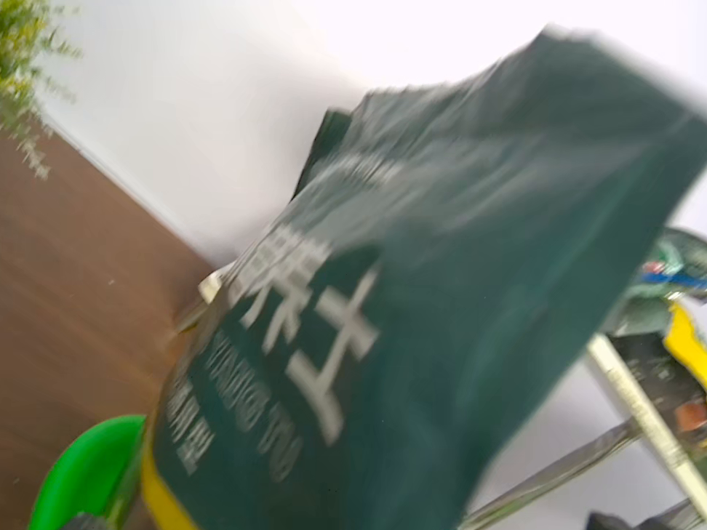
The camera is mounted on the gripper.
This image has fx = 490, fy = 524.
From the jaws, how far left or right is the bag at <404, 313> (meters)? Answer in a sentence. For the fingers to line up with the bag at <404, 313>, the hand should shift 0.013 m to the right.
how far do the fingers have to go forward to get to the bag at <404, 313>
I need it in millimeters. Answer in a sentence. Measured along the approach axis, the fingertips are short of the bag at <404, 313> by 22 mm.
